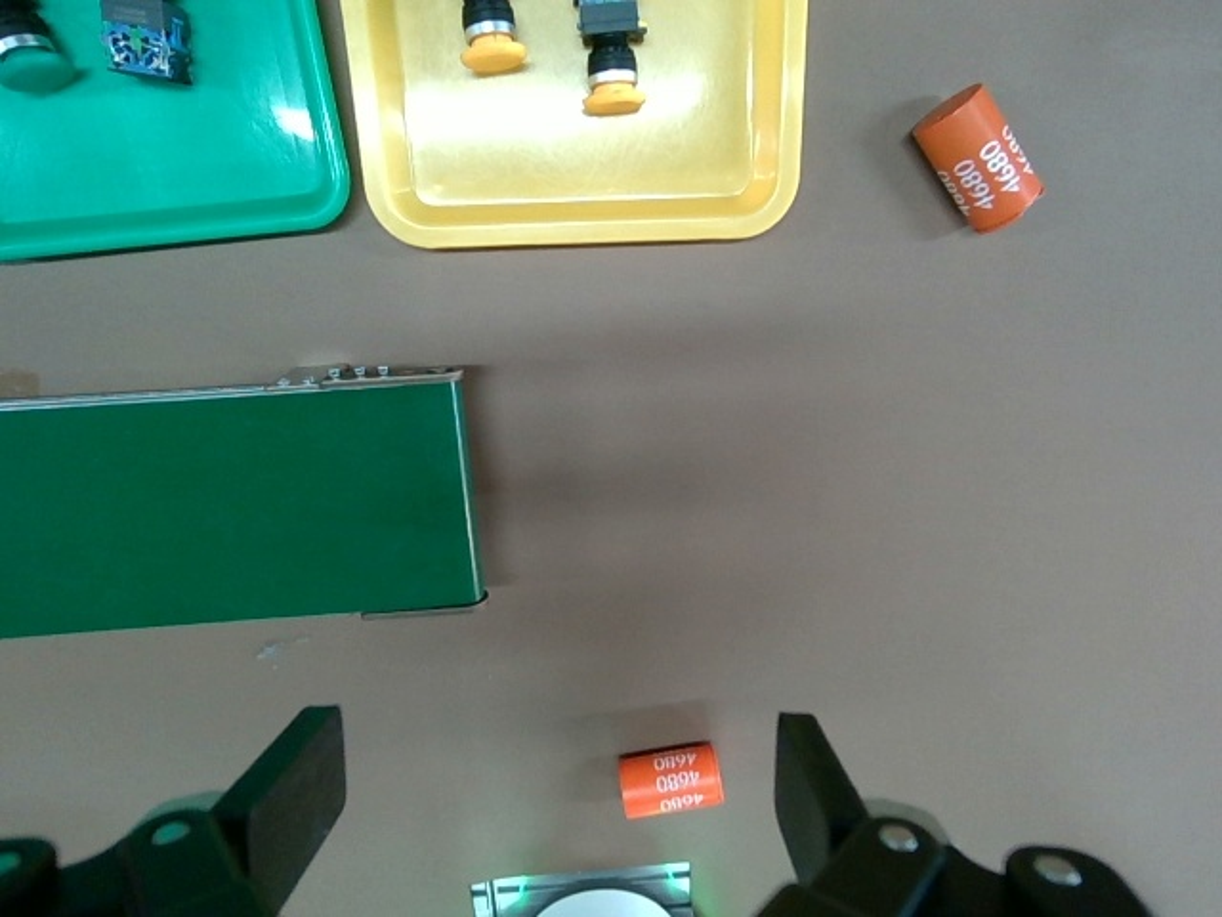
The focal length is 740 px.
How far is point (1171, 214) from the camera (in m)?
0.505
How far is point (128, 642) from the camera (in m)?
0.557
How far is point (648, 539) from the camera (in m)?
0.557
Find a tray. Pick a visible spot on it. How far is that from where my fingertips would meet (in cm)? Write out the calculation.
Where the fingertips would meet: at (567, 730), depth ≈ 16.4 cm
Tray: at (493, 161), depth ≈ 46.7 cm
Ahead = object depth − fingertip depth = 46.7 − 16.4 = 30.3 cm
Right of the fingertips ≈ -6.7 cm
Down from the fingertips ≈ -25.0 cm
Distance = √(ahead² + right² + down²) = √(30.3² + (-6.7)² + (-25.0)²) = 39.8 cm
